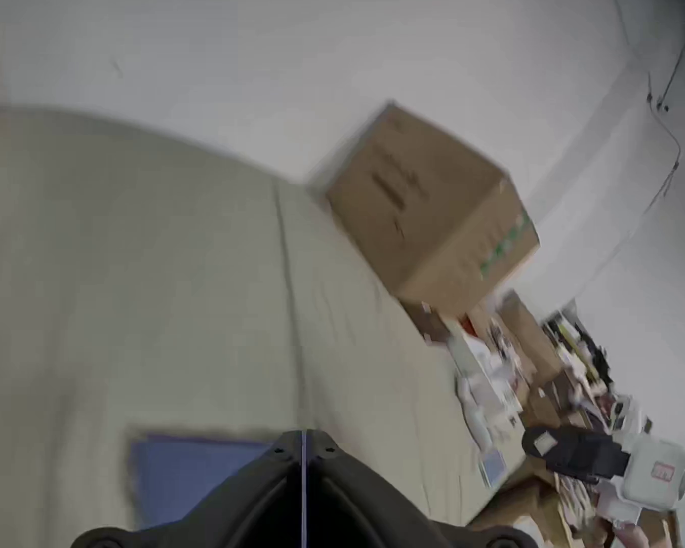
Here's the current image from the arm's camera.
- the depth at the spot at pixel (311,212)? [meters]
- 1.123 meters
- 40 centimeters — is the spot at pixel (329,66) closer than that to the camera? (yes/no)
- no
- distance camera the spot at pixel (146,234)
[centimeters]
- 43.4 centimeters
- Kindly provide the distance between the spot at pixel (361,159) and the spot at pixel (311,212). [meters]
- 0.322 meters
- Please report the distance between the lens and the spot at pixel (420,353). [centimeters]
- 75.8 centimeters
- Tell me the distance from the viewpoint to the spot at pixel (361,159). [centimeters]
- 117.2 centimeters
